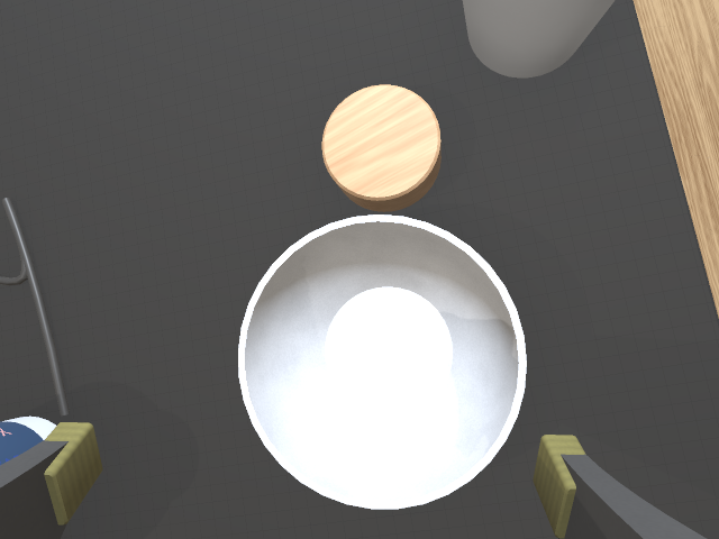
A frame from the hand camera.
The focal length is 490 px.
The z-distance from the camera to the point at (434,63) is 10.2 inches.
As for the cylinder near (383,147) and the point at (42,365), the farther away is the point at (42,365).
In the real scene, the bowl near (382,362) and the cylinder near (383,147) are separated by 4.1 inches, point to point.
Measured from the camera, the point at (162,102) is 11.2 inches away.
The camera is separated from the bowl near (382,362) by 9.6 inches.
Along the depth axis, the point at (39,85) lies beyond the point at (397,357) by 2.3 inches.
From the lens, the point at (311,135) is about 10.5 inches away.
